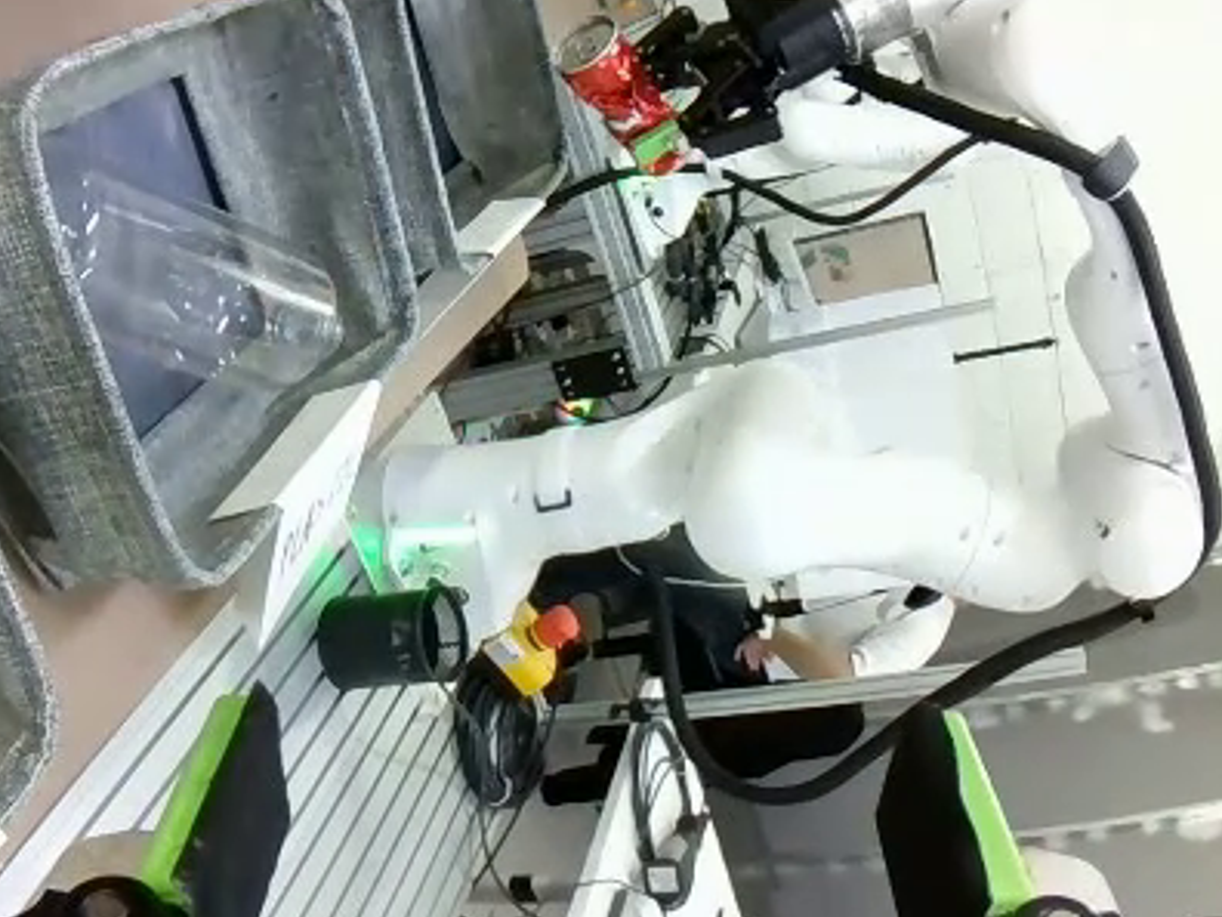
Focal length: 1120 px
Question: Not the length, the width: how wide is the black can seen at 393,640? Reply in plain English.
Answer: Probably around 0.08 m.

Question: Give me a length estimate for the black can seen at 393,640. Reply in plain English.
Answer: That's around 0.13 m.

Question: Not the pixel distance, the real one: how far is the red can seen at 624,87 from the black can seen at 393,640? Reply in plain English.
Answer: 0.47 m

